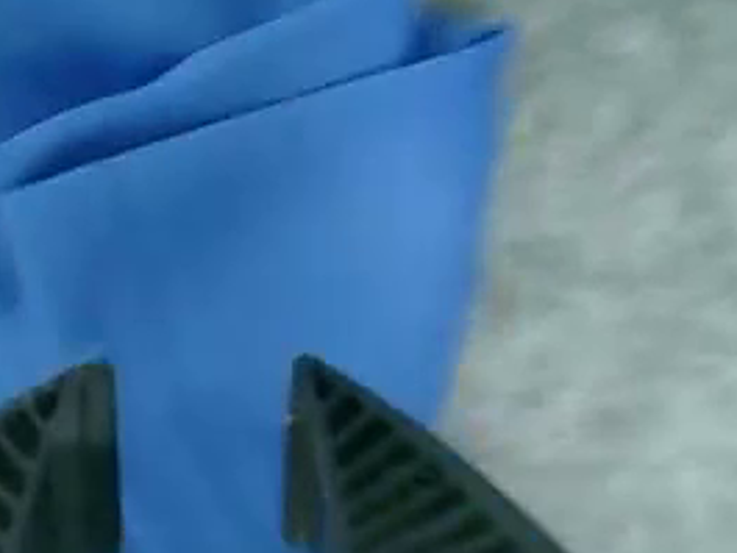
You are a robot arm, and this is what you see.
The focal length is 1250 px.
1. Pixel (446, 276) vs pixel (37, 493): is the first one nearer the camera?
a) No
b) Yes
a
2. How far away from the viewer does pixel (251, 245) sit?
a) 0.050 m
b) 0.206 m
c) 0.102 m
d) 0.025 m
b
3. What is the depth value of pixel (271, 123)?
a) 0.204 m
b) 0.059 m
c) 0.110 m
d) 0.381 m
a
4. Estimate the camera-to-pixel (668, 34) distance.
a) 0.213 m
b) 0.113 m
a
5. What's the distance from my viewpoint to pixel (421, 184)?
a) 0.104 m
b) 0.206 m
b
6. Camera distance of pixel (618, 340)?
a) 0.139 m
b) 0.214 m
b
